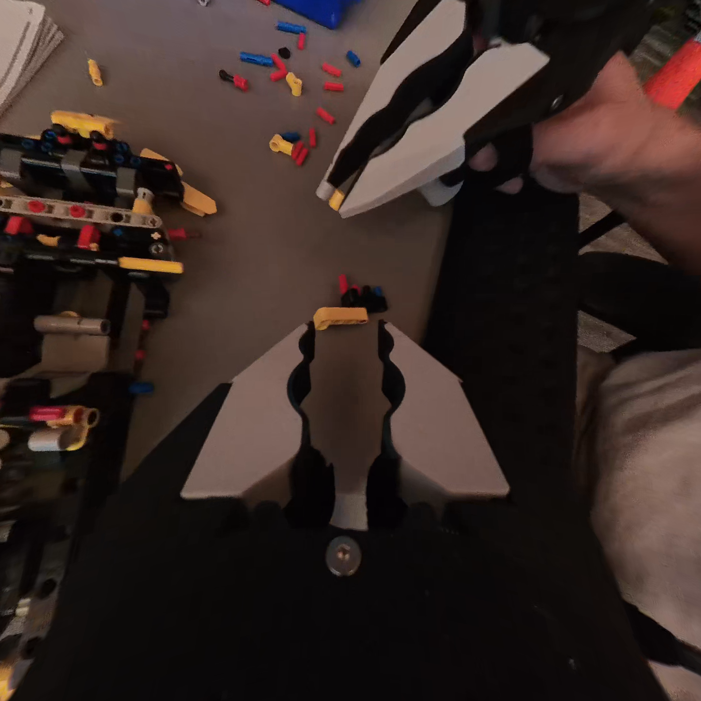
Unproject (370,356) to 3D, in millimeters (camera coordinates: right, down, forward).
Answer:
(12, 4, 181)

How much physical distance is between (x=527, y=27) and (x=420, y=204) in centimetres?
10.8

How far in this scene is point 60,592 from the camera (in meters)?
0.10

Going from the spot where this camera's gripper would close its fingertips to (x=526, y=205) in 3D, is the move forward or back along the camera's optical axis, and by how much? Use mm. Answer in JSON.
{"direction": "forward", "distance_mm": 73}

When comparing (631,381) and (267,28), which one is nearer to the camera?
(631,381)

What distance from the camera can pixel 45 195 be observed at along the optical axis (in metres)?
0.15

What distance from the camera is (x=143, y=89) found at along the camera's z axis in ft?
0.66

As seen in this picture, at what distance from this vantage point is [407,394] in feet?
0.30

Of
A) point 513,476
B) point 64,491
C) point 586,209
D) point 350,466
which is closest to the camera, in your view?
point 513,476

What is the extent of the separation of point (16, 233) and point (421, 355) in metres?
0.19

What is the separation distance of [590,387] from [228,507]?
0.31 meters

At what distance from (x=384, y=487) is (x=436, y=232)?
0.595 ft

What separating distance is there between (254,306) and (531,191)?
230 millimetres

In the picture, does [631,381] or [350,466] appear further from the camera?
[631,381]

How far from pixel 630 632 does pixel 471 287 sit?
17.1 cm

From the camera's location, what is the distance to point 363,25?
0.920 ft

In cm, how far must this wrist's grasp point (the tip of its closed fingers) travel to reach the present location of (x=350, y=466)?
7.8

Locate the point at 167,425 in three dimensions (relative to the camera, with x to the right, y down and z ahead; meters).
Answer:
(-0.091, 0.037, 0.146)

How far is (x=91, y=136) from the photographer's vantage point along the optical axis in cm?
14.9

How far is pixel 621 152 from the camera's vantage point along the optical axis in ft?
0.56

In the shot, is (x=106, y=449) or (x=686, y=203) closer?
(x=106, y=449)

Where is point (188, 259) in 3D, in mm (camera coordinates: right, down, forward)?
(-96, -54, 174)

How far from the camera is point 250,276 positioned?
179mm

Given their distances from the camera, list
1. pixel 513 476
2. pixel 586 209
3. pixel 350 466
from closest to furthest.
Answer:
pixel 513 476, pixel 350 466, pixel 586 209

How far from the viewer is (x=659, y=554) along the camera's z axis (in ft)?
0.49

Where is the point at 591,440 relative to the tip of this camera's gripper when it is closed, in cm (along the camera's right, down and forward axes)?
(18.1, 8.2, 6.9)

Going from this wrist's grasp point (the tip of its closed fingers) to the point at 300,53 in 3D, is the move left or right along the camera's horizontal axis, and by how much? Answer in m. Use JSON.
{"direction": "left", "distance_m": 0.042}
